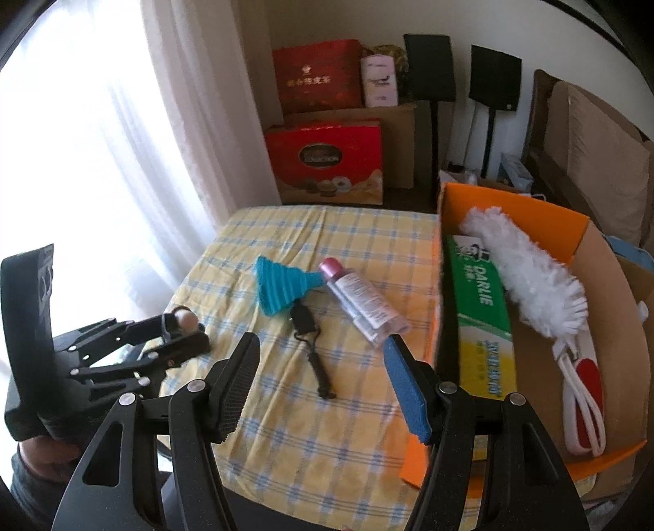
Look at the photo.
| the point at (317, 415) to the point at (325, 318) dist (metres) | 0.106 |
| range to the point at (182, 128) (metres) | 0.309 |
| the point at (317, 415)-the point at (334, 103) closer to camera | point at (317, 415) |
| direct distance the point at (334, 103)–the point at (263, 397) (metres) | 0.675 |
| depth reading for the point at (325, 163) (metres) | 0.627 |
| the point at (325, 318) range from camera (metres) | 0.270 |
